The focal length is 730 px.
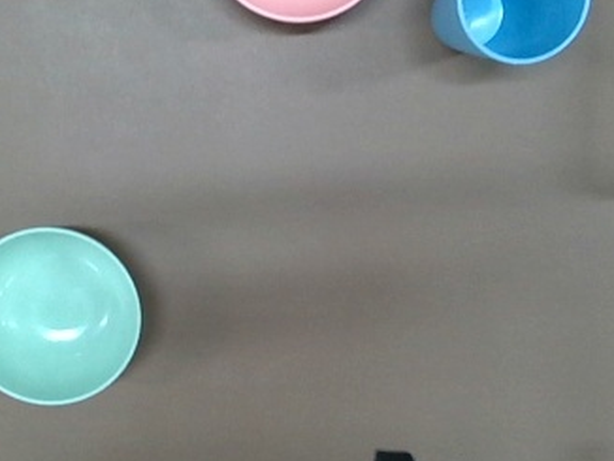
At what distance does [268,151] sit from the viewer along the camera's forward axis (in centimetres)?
56.2

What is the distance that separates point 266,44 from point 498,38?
16.9cm

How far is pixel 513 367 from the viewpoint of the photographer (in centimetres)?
61.8

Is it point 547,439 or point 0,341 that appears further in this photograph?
point 547,439

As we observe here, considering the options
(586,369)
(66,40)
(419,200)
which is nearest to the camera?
(66,40)

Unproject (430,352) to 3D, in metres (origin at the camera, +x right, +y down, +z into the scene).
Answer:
(0.097, 0.098, 0.607)

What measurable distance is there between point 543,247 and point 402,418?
178mm

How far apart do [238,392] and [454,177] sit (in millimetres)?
243

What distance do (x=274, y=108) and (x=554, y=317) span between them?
0.920ft

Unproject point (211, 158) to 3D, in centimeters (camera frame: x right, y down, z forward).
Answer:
(-7.4, -5.5, 55.8)

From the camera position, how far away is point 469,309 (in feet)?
1.981

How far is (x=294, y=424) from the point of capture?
1.991 feet

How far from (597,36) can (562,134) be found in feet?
0.253

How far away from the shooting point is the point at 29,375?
542 millimetres

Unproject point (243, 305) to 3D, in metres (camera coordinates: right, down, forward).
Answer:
(-0.051, 0.060, 0.584)

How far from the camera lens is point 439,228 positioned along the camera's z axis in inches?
23.16

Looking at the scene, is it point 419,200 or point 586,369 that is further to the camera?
point 586,369

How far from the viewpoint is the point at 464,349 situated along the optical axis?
2.001 feet

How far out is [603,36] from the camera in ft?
1.883

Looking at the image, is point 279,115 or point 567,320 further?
point 567,320

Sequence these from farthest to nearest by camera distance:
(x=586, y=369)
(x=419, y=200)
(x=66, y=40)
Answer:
(x=586, y=369), (x=419, y=200), (x=66, y=40)

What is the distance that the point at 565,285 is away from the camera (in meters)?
0.609

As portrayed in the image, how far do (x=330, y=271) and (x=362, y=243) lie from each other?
0.110ft
